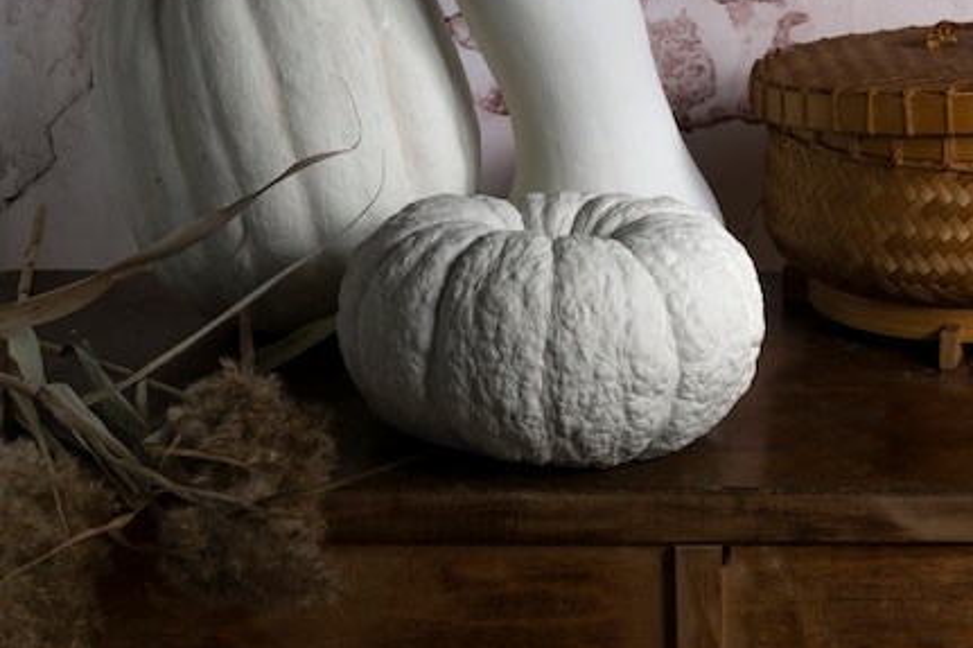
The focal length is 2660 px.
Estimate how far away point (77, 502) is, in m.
1.18
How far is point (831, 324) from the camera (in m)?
1.49
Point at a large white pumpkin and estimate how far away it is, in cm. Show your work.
Position in the image: (551, 324)
Opposite edges: (339, 319), (764, 328)
Span in pixels = √((764 − 339)² + (328 − 319)²) = 425 px
Real span ≈ 19.9 cm
Depth = focal length × real span / span in pixels = 2660 × 19.9 / 425 = 124.6 cm
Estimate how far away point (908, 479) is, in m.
1.25
